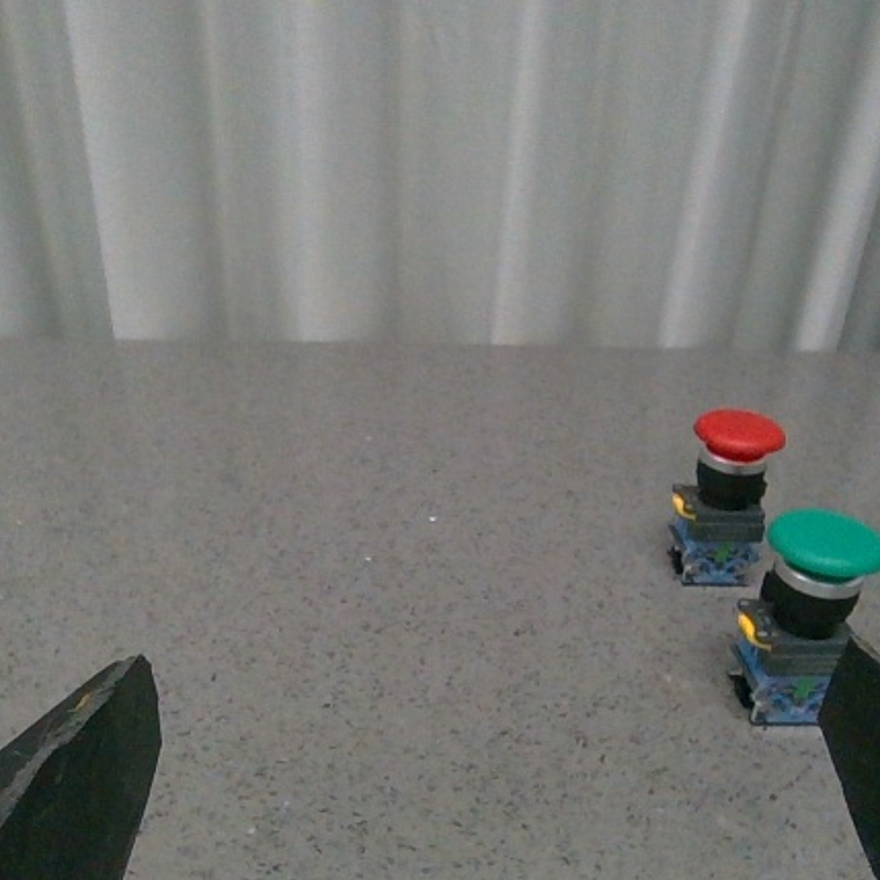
Measured left/right from the fingertips, the red-capped button at (739, 435) sits 5 inches right.
Counting only the direction the gripper points, the red-capped button at (739, 435) is ahead of the jaw tips by 9 inches.
Counting only the direction the gripper points, the green-capped button at (825, 544) is ahead of the jaw tips by 6 inches.
To reach the green-capped button at (825, 544), the hand has to go right.
